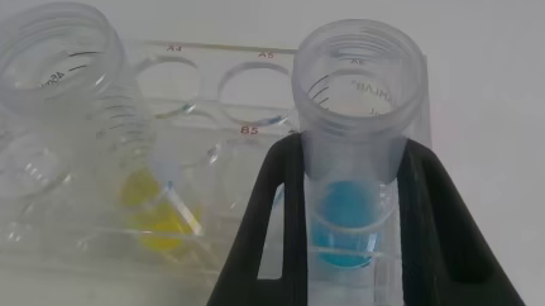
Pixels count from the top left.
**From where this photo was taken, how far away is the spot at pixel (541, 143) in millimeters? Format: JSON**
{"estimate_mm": 212}

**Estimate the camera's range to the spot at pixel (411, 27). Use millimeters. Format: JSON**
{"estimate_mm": 269}

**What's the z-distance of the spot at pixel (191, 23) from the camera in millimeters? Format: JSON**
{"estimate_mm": 289}

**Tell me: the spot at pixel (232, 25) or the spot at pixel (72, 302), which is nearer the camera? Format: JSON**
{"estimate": "spot at pixel (72, 302)"}

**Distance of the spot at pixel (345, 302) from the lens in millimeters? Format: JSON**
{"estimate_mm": 178}

